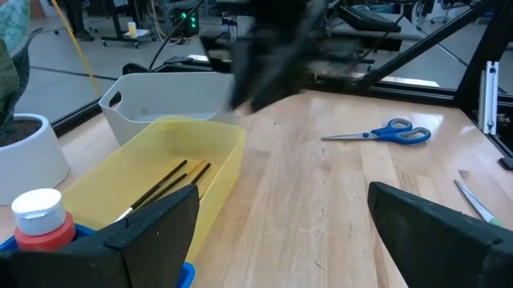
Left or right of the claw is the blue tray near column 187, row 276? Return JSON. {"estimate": "left"}
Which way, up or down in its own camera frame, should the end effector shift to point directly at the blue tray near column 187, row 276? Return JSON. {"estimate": "down"}
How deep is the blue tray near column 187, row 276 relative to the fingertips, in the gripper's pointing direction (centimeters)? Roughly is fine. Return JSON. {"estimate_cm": 4}
